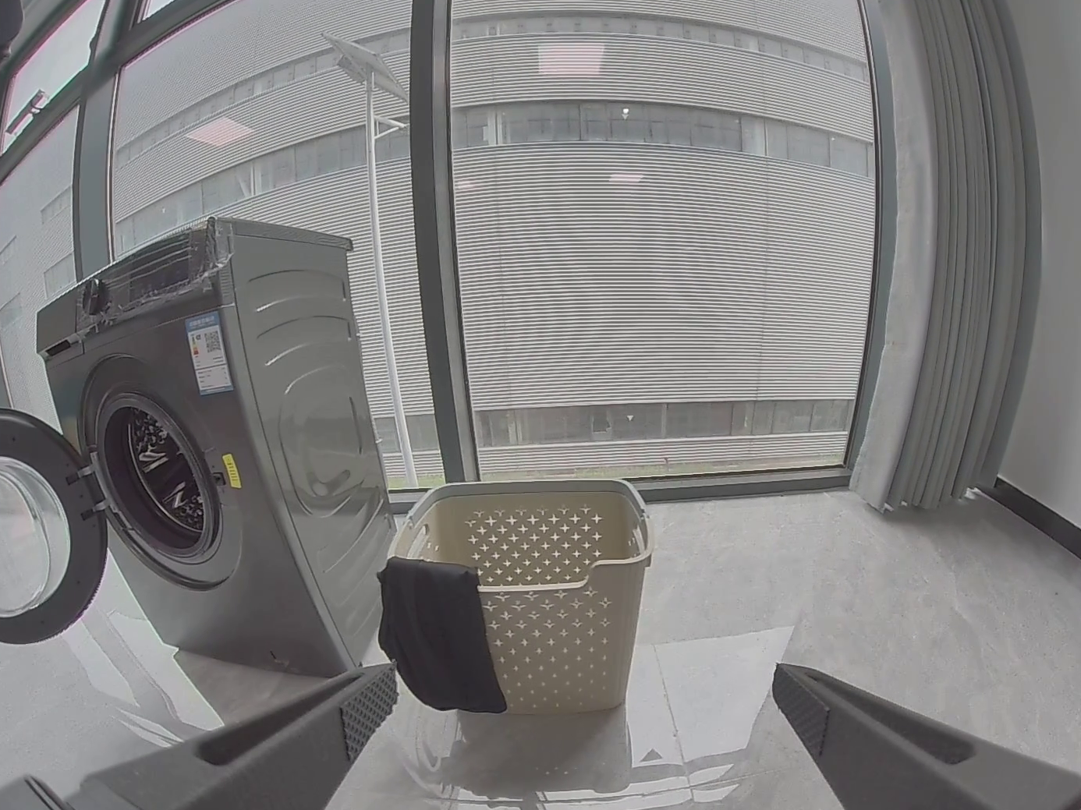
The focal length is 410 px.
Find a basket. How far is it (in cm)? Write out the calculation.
Position in the image: (561, 554)
Opposite edges: (520, 482), (527, 713)
Size in pixels = √((527 - 520)² + (713 - 482)²) = 231 px
Real size ≈ 41.3 cm
Distance = focal length × real size / size in pixels = 410 × 41.3 / 231 = 73.3 cm
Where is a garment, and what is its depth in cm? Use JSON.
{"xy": [431, 634], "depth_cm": 49.5}
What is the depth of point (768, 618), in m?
0.837
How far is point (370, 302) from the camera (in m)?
1.086
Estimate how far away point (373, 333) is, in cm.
112.1
